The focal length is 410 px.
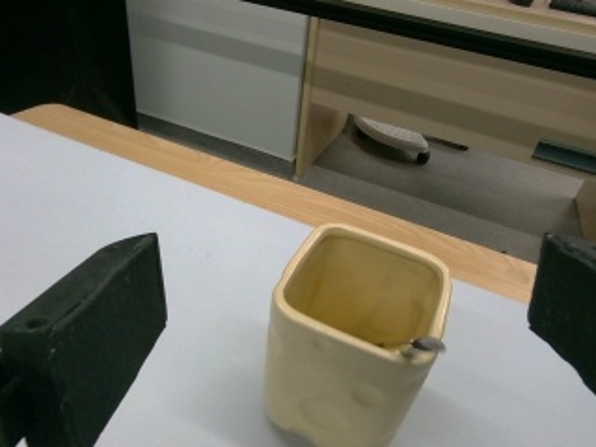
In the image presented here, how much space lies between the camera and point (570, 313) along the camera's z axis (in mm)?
77

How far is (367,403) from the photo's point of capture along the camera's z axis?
0.621ft

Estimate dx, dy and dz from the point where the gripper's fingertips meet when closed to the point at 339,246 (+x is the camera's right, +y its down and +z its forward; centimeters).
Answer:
(1.3, 0.8, 13.2)

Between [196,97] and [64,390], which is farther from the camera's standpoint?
[196,97]

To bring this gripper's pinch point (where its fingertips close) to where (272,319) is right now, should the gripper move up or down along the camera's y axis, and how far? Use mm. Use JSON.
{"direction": "down", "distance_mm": 40}

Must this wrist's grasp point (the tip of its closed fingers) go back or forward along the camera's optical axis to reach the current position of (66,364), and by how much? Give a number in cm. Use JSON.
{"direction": "back", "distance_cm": 5.2}

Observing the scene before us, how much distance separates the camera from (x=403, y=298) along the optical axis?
24.7cm

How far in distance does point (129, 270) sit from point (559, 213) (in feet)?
6.409

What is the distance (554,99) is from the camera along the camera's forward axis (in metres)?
1.131

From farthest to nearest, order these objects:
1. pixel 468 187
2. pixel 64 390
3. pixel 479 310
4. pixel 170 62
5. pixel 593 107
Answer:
pixel 468 187
pixel 170 62
pixel 593 107
pixel 479 310
pixel 64 390

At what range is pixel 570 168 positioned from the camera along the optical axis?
121.2 centimetres

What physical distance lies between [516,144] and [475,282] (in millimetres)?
1034

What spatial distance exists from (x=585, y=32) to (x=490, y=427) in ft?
3.618

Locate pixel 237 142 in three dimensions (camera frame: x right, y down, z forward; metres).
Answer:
(-0.252, -0.340, 1.710)

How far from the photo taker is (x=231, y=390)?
0.875ft

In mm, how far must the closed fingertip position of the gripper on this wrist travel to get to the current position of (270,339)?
113

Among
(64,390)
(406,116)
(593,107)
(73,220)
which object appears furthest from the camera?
(406,116)

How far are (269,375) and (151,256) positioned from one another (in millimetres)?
160

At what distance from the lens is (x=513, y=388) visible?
0.940 ft

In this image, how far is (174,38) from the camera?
1.557 meters

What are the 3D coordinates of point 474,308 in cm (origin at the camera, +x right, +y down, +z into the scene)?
(15.3, 7.4, 34.5)

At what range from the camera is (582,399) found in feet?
0.933

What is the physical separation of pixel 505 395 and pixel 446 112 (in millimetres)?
1164

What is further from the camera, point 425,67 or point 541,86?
point 425,67

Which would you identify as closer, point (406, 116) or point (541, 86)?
point (541, 86)

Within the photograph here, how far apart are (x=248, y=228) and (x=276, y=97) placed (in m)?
1.207

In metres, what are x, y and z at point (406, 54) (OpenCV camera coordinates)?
(0.340, -0.525, 1.245)
